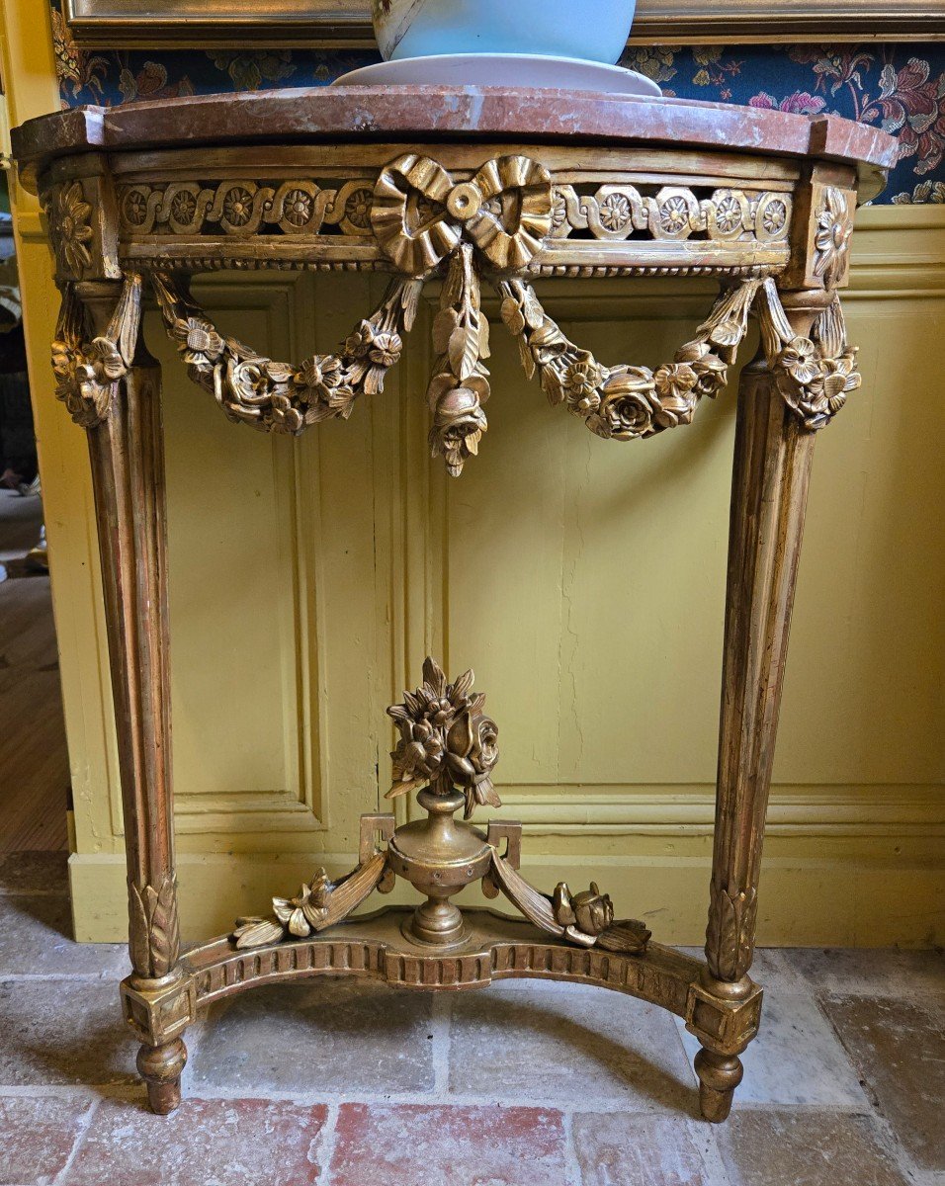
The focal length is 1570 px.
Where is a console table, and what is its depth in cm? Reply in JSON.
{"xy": [462, 236], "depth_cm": 135.8}
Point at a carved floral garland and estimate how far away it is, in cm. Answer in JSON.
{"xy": [280, 380], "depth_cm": 143.1}
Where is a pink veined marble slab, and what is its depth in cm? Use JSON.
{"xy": [451, 121], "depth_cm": 131.7}
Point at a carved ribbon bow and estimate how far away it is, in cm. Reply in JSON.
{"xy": [462, 212], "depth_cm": 134.1}
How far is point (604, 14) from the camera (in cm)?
147.9
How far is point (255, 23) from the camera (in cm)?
175.2
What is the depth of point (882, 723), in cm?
201.1
